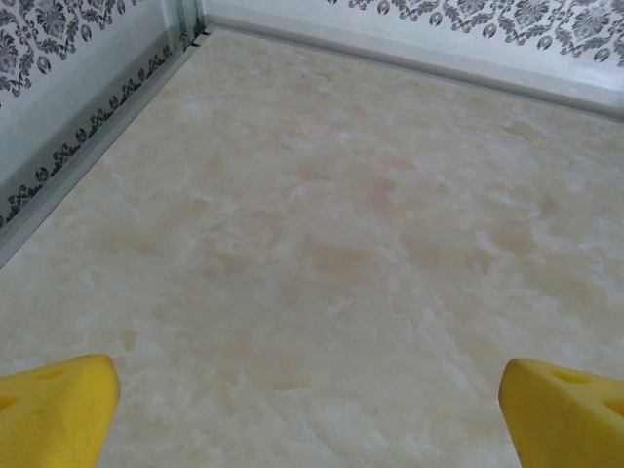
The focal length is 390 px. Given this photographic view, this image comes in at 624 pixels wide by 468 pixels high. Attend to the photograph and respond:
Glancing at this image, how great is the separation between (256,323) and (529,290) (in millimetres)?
201

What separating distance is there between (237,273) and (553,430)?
0.726 feet

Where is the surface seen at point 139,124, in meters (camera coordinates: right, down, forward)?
(-0.154, -0.105, 0.355)

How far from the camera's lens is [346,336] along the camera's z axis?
25.3 centimetres

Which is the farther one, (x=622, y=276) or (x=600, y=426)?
(x=622, y=276)

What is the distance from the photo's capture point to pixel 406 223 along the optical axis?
12.20 inches

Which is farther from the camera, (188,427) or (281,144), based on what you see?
(281,144)

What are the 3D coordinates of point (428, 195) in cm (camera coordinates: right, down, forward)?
(10.6, -3.6, 33.0)

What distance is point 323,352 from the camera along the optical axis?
245mm

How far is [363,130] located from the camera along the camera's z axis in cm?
37.3

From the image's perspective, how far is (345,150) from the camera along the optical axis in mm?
354

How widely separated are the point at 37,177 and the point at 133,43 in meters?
0.188

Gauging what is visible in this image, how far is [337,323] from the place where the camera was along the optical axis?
0.258 metres

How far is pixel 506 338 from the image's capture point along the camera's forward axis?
0.259 meters

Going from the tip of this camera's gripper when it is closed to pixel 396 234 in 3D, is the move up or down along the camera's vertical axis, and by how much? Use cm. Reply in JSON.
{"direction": "up", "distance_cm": 3.6}

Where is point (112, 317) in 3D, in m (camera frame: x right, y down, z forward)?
(-0.126, 0.052, 0.249)

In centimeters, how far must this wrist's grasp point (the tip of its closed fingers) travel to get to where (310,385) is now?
15.0

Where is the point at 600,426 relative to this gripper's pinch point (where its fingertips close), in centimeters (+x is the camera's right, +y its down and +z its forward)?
(4.9, -0.2, -2.9)

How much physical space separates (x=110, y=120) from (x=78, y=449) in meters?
0.354

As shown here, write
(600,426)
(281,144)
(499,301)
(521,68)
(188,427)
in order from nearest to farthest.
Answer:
(600,426), (188,427), (499,301), (281,144), (521,68)

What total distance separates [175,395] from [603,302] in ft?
1.002

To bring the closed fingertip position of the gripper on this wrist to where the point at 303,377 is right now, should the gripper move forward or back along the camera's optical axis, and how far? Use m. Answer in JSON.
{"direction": "forward", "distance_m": 0.142}

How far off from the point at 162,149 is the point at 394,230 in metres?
0.213

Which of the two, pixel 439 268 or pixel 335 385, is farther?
pixel 439 268

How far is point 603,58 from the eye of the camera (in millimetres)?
406

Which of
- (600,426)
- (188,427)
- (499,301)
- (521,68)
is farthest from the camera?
(521,68)

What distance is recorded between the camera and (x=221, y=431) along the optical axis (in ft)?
0.705
